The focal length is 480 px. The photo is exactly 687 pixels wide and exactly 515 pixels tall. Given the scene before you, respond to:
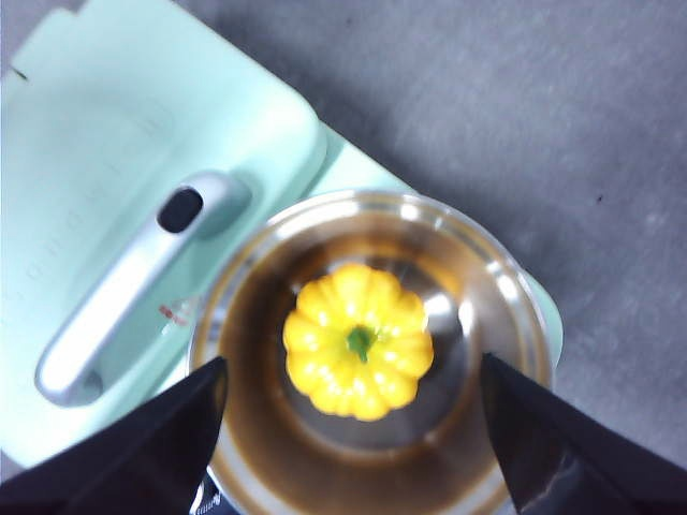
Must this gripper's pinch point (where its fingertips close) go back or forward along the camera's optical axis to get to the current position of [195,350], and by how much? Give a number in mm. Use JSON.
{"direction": "forward", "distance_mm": 82}

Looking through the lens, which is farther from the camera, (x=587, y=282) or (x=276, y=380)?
(x=587, y=282)

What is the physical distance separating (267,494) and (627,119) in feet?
1.115

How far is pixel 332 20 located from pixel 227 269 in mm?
251

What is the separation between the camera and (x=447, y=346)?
9.82 inches

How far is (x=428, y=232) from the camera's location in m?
0.210

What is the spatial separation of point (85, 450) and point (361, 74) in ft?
1.093

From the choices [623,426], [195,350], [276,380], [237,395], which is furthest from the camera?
[623,426]

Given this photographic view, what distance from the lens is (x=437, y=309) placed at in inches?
9.60

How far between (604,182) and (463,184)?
0.100m

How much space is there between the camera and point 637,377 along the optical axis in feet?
1.101

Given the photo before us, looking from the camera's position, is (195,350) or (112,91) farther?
(112,91)

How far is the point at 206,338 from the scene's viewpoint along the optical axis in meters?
0.209

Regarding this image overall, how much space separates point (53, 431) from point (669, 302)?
39.4 centimetres

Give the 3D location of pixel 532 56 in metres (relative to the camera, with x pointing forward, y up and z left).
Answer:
(0.358, 0.147, -0.133)

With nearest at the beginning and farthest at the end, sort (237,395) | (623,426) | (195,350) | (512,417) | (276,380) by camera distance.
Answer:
(512,417) < (195,350) < (237,395) < (276,380) < (623,426)

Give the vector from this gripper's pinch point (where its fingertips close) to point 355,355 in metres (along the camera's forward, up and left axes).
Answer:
(0.117, -0.020, -0.001)

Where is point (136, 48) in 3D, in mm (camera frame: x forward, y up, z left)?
(278, 118, 123)

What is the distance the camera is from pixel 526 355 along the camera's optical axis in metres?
0.206

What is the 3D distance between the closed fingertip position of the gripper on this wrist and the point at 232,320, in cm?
11.0

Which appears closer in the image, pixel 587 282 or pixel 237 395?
pixel 237 395

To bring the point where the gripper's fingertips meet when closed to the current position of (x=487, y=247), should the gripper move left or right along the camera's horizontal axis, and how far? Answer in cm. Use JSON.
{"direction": "right", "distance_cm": 5.5}

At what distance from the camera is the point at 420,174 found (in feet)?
1.166

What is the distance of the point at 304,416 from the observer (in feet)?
0.846

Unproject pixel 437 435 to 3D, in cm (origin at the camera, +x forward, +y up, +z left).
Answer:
(24.5, -9.1, -4.3)

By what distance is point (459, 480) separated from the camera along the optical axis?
0.707ft

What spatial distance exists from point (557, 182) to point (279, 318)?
22.6 centimetres
